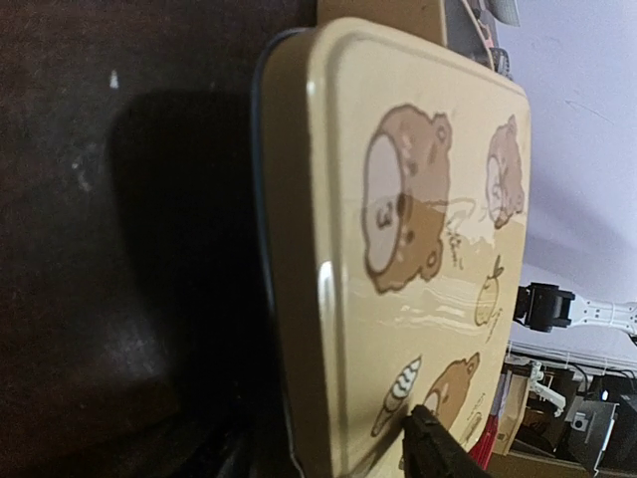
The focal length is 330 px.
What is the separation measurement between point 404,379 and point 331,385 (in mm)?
29

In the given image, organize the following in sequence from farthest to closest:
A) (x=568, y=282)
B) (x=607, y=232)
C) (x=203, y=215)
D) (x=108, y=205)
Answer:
(x=568, y=282) → (x=607, y=232) → (x=203, y=215) → (x=108, y=205)

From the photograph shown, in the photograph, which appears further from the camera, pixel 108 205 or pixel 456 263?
pixel 456 263

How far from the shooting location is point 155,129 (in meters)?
0.070

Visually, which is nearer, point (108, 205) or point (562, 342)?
point (108, 205)

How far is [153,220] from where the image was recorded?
0.073 metres

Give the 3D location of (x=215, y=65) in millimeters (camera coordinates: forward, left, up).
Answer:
(80, 31, 51)

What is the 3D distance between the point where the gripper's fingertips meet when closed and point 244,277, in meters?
0.052

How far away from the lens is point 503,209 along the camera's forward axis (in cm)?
11.3

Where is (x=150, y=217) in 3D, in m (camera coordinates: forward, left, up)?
(0.073, 0.042, 0.008)

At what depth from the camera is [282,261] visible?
0.200 ft

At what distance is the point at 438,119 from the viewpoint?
74 millimetres

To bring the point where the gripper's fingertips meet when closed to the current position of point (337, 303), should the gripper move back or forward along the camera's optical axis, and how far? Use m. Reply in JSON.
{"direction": "back", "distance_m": 0.032}

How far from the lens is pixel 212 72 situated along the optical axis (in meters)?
0.080

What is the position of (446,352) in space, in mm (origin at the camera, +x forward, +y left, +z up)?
(99, -38, -33)

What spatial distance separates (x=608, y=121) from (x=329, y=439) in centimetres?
82.5

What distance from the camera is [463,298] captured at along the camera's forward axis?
100mm

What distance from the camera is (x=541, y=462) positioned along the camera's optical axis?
6.785ft

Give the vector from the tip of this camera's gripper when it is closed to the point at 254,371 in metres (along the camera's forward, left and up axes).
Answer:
(0.014, 0.026, 0.011)

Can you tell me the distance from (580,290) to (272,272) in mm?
885

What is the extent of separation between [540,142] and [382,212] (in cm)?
77.2

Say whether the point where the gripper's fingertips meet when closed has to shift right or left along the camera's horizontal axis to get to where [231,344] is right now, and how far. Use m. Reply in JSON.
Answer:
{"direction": "left", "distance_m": 0.031}

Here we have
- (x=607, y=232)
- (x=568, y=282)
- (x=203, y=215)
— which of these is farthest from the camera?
(x=568, y=282)

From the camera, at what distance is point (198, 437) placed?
8.8cm

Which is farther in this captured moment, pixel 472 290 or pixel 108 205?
pixel 472 290

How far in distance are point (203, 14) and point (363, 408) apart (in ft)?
0.365

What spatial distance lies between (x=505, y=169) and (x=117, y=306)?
12.9cm
